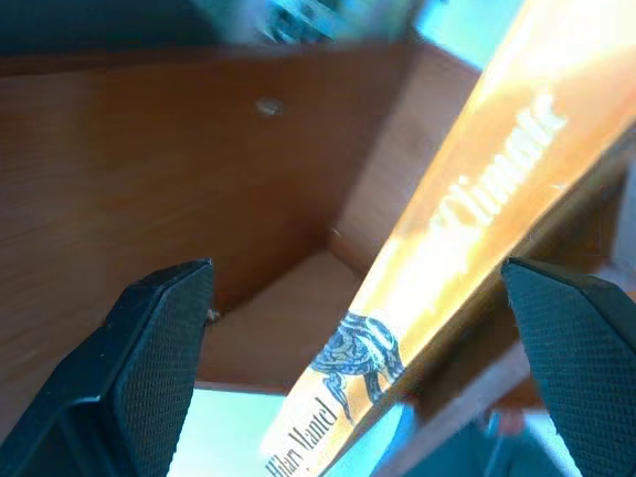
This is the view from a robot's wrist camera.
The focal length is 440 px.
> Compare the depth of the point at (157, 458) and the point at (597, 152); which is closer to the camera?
point at (157, 458)
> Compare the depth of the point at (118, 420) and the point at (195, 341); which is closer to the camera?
point at (118, 420)
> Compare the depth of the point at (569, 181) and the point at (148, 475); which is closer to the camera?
point at (148, 475)
